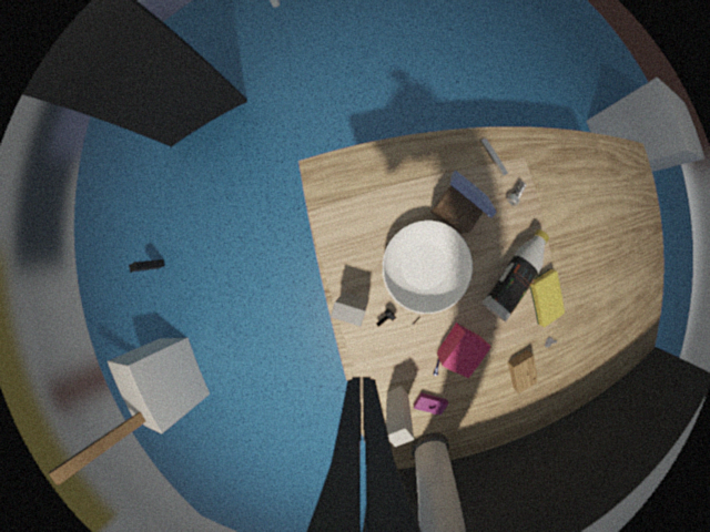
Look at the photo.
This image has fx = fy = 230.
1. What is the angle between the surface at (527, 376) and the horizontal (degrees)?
0
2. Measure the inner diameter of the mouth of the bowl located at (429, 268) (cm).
14
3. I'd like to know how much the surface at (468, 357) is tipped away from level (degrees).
0
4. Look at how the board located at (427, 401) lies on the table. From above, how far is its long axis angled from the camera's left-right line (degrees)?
20
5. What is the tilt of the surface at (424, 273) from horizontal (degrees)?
0
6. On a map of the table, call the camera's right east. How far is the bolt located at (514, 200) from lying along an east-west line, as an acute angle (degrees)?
52
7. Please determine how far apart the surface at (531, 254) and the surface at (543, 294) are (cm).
10
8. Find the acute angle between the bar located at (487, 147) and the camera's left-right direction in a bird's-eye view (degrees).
60
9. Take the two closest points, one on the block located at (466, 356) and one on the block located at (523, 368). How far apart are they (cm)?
10
